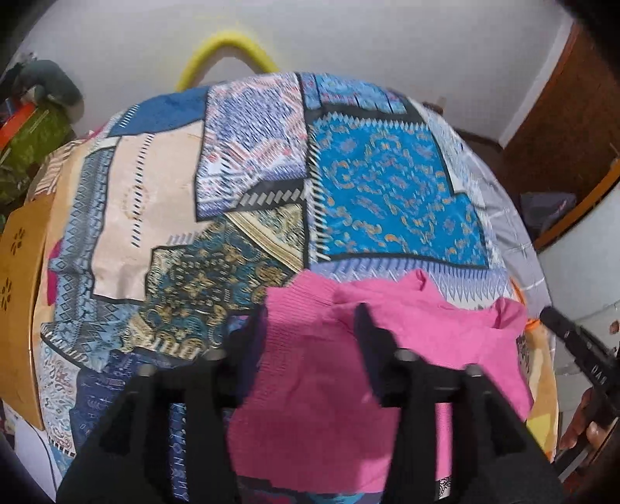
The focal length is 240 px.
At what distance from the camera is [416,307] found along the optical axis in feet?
0.558

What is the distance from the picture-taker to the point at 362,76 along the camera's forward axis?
1004 mm

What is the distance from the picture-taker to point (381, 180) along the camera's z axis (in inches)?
12.18

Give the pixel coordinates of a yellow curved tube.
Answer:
[228, 40]

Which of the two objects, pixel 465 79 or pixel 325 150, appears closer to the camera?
pixel 325 150

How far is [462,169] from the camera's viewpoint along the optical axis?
37.2cm

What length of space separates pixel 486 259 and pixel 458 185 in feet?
0.396

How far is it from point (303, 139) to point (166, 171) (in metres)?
0.212

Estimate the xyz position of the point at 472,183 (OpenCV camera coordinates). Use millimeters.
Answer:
(303, -124, 360)

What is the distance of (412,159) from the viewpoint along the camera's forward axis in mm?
338

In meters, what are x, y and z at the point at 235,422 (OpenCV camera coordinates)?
(-0.053, 0.122, 0.130)

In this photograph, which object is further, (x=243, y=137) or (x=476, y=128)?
(x=476, y=128)

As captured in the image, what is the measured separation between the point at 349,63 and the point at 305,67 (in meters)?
0.225

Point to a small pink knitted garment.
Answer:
[333, 372]

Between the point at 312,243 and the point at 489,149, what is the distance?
2137 mm

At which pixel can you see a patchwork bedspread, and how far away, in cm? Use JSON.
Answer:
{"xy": [240, 186], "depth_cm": 29.6}

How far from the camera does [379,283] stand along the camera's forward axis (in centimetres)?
19.4

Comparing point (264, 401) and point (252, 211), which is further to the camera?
point (252, 211)

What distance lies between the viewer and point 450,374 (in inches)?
2.56

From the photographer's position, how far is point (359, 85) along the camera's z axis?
0.372 metres
